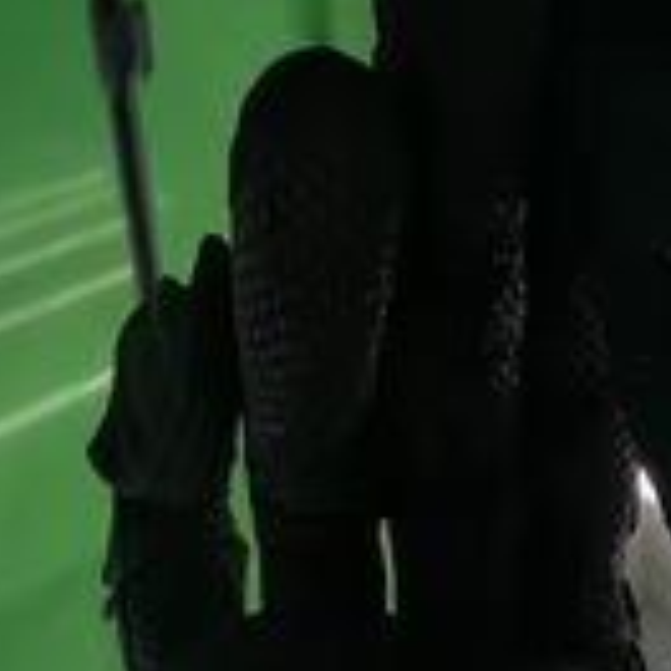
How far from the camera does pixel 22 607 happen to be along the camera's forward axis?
1.261 metres

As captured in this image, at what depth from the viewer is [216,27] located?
3.996 feet

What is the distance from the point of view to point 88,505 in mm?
1298

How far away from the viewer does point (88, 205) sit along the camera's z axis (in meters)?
1.227

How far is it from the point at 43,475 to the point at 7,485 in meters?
0.064

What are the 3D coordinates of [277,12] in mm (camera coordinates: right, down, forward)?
(-127, -402, 1270)

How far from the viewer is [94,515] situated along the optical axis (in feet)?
4.285

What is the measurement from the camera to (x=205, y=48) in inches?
47.85

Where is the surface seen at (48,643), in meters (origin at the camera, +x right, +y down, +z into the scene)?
(-0.620, 0.375, 1.290)

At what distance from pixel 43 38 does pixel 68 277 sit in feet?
0.890

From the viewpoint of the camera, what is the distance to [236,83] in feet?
4.108

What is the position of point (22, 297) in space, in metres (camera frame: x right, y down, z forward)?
(-0.627, -0.044, 1.193)

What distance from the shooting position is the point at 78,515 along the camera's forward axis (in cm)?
129.1

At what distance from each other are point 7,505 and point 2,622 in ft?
0.471

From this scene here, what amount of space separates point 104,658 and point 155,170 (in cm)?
63.9

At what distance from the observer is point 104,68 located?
37.9 cm

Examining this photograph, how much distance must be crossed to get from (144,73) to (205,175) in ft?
2.887
